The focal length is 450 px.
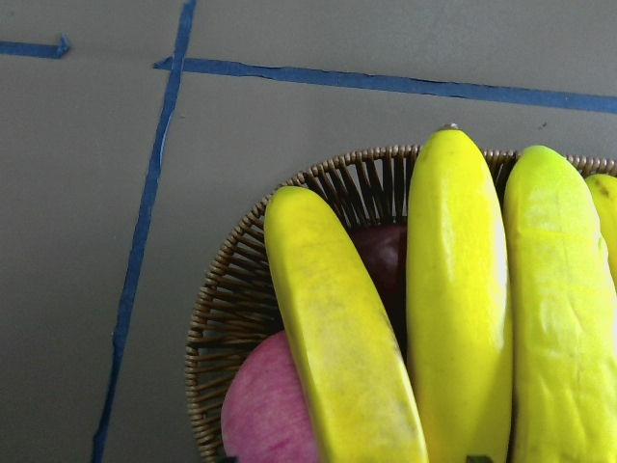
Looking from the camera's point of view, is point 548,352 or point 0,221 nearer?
point 548,352

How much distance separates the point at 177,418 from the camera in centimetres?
28.4

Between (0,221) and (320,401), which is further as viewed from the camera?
(0,221)

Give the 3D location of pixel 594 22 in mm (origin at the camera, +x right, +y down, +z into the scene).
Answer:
(175, -128, 273)

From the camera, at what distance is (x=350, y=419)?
6.18 inches

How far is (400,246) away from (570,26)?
191mm

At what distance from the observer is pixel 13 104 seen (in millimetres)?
327

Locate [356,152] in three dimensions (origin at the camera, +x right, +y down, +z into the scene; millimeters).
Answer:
(25, -41, 238)

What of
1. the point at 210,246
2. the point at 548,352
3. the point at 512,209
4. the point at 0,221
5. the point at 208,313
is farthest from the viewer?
the point at 0,221

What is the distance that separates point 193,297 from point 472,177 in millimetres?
192

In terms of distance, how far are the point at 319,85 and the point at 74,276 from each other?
0.691 feet

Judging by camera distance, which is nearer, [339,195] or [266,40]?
[339,195]

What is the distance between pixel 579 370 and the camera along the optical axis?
0.473 ft

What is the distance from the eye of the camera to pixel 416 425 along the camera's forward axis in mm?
157

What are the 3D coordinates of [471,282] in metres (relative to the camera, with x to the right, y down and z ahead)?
(0.059, 0.019, 0.162)

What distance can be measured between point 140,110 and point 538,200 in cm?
26.0

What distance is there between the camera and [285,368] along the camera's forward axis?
19.7 centimetres

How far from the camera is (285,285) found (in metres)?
0.182

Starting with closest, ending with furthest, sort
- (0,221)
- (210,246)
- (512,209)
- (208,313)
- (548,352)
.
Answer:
(548,352) → (512,209) → (208,313) → (210,246) → (0,221)

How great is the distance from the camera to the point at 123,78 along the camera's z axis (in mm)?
316

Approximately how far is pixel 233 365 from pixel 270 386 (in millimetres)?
70

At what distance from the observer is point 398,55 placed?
0.288 m

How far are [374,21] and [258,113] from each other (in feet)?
0.318
